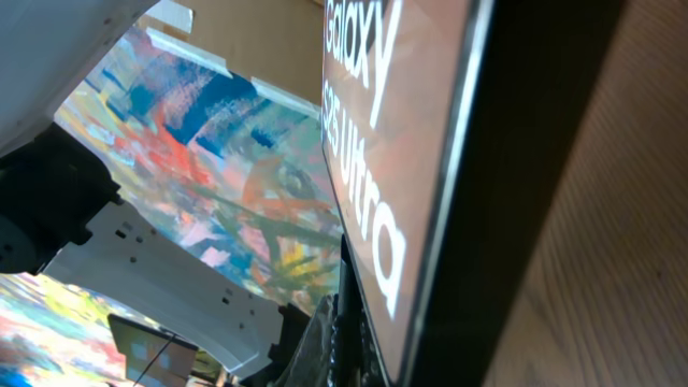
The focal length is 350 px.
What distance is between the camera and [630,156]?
0.24 meters

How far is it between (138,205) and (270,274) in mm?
529

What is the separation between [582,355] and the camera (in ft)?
0.73

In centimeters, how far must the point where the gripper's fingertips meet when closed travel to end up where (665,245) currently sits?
22.0

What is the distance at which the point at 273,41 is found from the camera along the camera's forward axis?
720 millimetres

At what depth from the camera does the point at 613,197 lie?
24.5 centimetres

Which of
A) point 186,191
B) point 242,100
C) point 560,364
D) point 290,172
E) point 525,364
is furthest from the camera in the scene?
point 186,191

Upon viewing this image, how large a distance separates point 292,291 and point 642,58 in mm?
1341

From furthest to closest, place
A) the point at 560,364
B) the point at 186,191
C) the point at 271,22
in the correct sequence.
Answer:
1. the point at 186,191
2. the point at 271,22
3. the point at 560,364

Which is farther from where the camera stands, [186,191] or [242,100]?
[186,191]

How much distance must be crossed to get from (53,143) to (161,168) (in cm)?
82.8

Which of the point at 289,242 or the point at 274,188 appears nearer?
the point at 274,188

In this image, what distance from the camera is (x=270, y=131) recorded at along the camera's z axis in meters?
0.89

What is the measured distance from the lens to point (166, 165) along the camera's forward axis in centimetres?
101.7

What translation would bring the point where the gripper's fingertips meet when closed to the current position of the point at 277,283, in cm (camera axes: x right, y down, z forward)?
(-25.2, 33.2, 130.4)

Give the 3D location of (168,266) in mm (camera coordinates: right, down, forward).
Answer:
(-146, 63, 294)

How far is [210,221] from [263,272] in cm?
30.9

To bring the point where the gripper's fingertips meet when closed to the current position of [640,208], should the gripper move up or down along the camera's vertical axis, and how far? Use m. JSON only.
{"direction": "up", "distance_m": 0.024}

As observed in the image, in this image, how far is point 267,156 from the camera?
943 millimetres

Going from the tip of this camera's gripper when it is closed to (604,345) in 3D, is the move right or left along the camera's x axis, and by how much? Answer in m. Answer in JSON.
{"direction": "right", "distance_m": 0.163}

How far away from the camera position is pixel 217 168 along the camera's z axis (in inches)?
39.38

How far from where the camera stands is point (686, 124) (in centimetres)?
22.0

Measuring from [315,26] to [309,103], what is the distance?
0.575 ft

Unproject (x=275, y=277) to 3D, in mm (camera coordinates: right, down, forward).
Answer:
(-255, 338, 1368)

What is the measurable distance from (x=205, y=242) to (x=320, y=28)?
89.1 cm

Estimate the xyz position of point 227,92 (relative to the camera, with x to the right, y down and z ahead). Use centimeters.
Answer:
(-26.8, -23.4, 82.3)

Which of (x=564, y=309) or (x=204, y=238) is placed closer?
(x=564, y=309)
